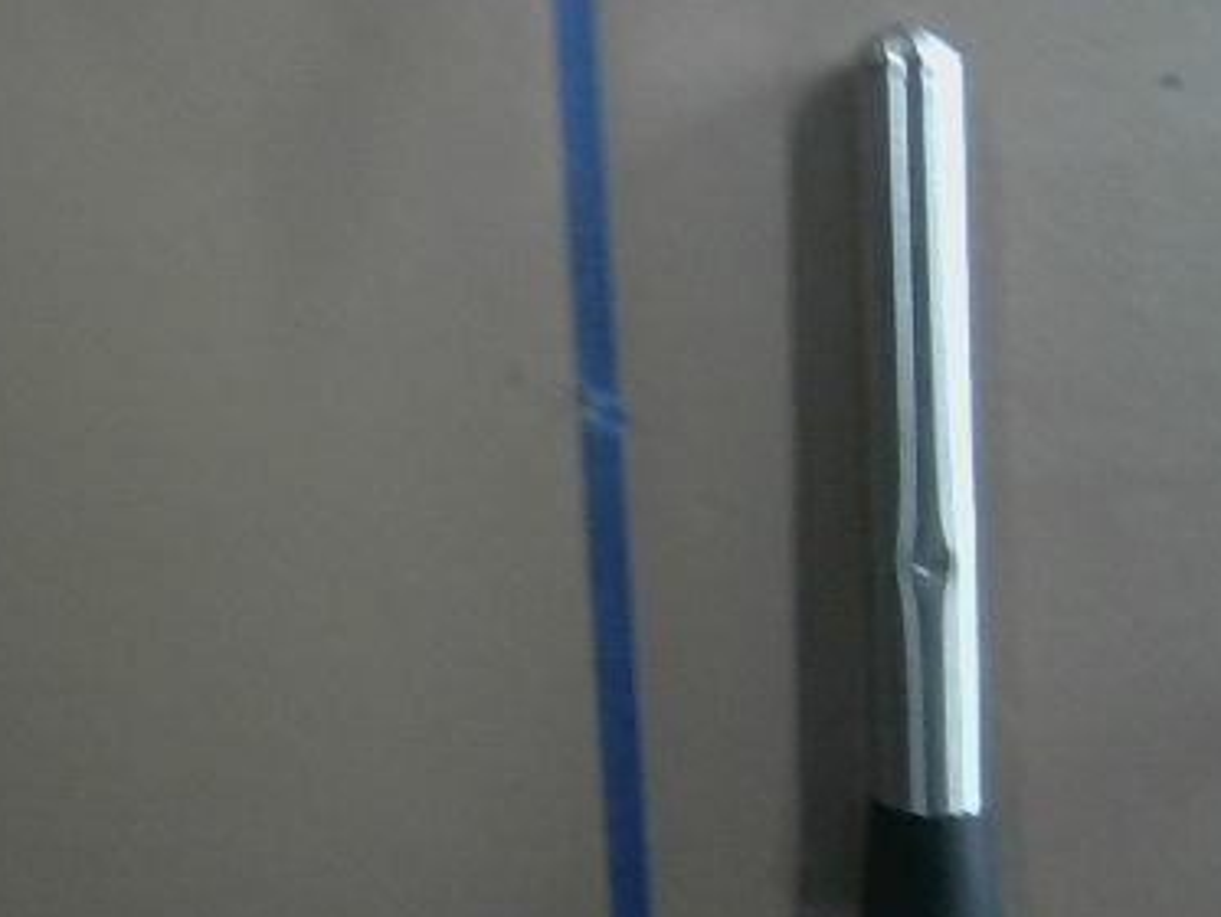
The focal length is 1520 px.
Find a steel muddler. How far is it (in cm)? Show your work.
Position in the image: (924, 538)
Edges: (872, 504), (980, 504)
Apparent size = 980 − 872 = 108 px
True size ≈ 2.4 cm
Depth = focal length × true size ÷ apparent size = 1520 × 2.4 ÷ 108 = 33.8 cm
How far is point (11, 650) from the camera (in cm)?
36.6
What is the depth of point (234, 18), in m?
0.358
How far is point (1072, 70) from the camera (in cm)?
34.9
